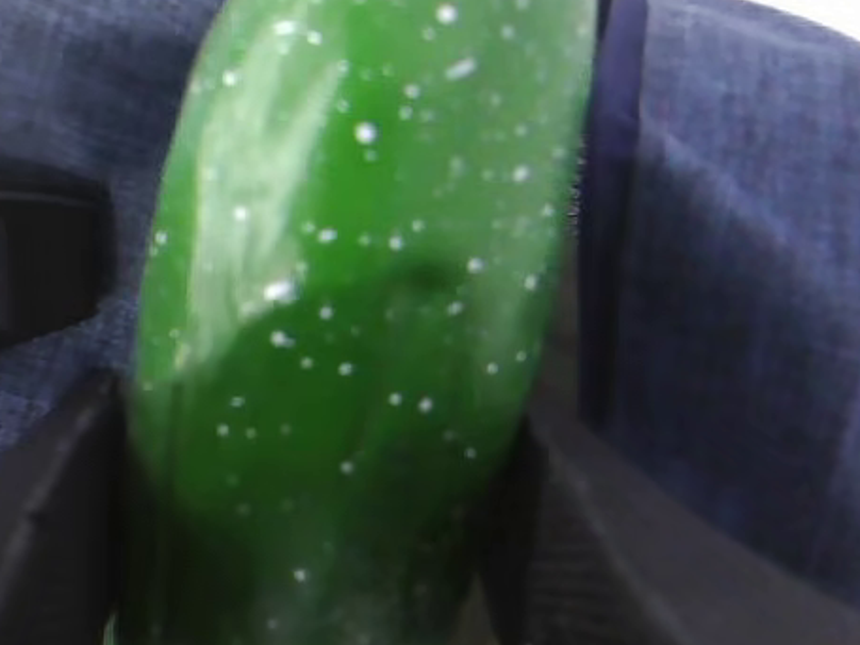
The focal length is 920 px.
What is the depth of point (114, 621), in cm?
10.8
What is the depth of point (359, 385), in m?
0.09
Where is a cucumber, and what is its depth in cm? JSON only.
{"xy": [368, 183], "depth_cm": 8.2}
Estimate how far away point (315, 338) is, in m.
0.09
